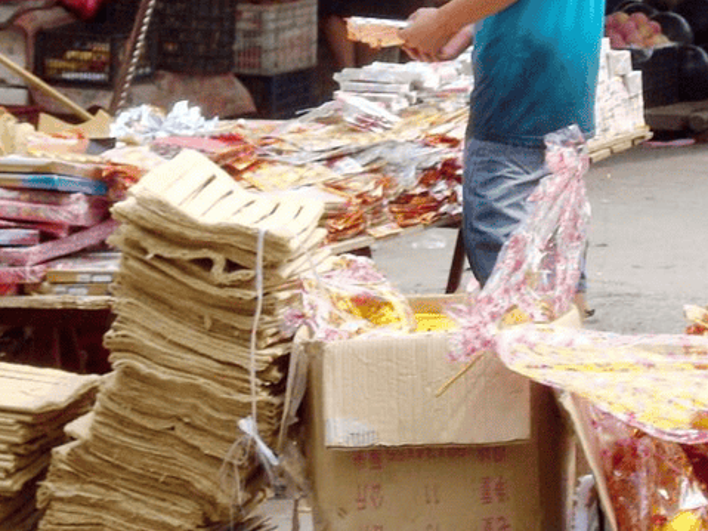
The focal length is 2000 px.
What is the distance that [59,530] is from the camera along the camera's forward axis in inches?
171

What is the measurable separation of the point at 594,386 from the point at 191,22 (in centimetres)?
673

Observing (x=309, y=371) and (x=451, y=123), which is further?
(x=451, y=123)

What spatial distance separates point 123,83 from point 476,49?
2486mm

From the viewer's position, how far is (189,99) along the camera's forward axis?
10129 mm

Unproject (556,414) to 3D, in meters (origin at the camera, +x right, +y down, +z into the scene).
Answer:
(0.41, 0.31, 4.13)

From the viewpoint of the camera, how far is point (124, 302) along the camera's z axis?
13.9ft

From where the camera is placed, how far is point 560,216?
4.19 metres

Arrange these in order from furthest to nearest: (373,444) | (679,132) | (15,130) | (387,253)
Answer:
(679,132)
(387,253)
(15,130)
(373,444)

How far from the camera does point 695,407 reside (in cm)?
360

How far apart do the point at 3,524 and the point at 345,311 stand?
93 centimetres

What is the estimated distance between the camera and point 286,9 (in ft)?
34.1

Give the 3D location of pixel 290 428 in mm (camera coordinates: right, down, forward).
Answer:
(-137, 349, 4296)

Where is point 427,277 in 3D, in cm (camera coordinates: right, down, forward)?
(31, 5, 829)

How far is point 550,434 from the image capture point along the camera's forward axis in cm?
409

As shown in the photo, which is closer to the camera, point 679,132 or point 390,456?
point 390,456

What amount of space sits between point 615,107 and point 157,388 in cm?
294

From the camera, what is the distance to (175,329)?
4203 millimetres

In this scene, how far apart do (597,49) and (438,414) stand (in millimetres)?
1492

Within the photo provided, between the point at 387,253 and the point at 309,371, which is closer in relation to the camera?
the point at 309,371

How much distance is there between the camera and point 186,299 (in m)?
4.19

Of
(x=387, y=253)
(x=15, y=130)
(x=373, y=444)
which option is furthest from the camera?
(x=387, y=253)

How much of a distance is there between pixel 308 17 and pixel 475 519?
6.95 meters
